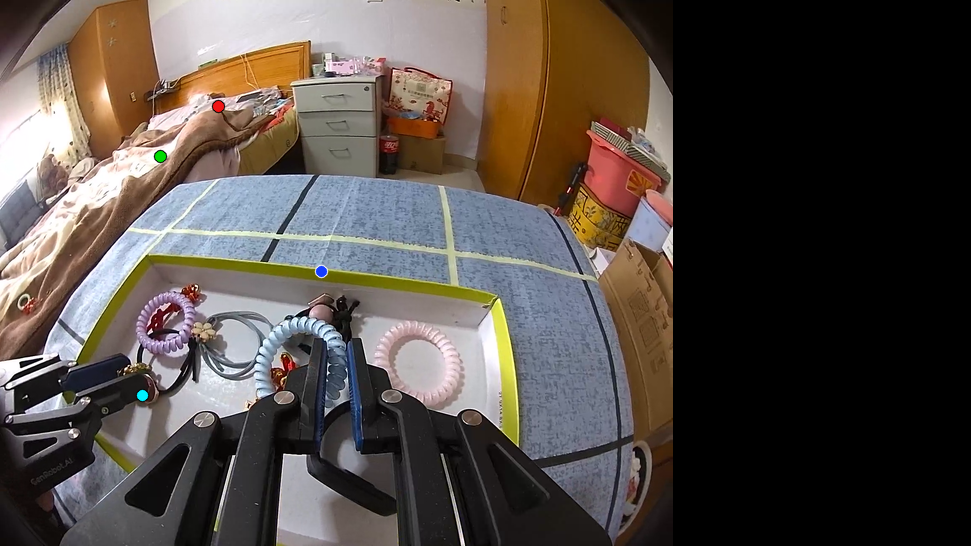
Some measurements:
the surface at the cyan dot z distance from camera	0.119m
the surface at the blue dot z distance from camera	0.156m
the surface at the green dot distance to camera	0.797m
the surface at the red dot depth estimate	1.159m
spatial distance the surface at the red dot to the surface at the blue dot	1.589m
